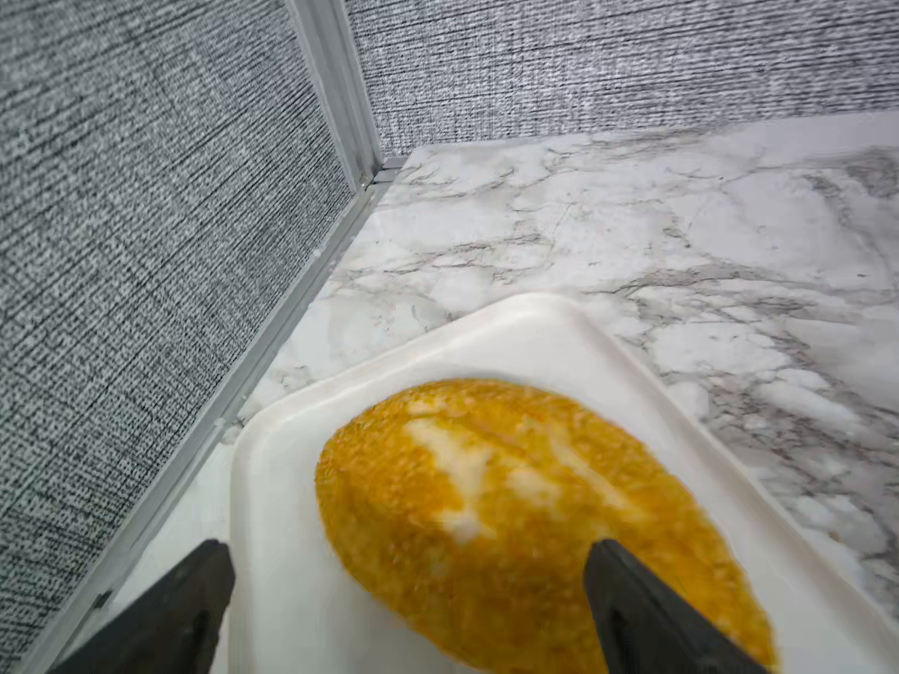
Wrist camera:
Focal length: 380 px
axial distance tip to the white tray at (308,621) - 3 centimeters
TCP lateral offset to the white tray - left by 4 centimeters
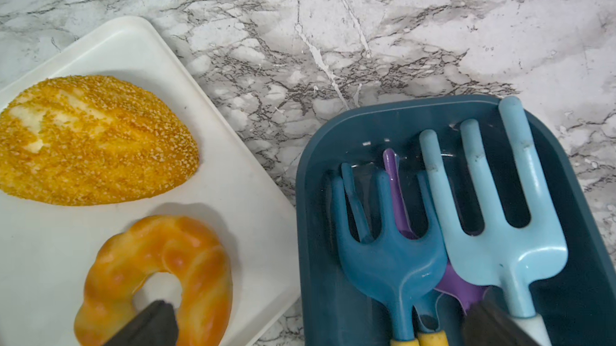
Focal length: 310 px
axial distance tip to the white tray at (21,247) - 12 centimeters
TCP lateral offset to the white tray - left by 23 centimeters
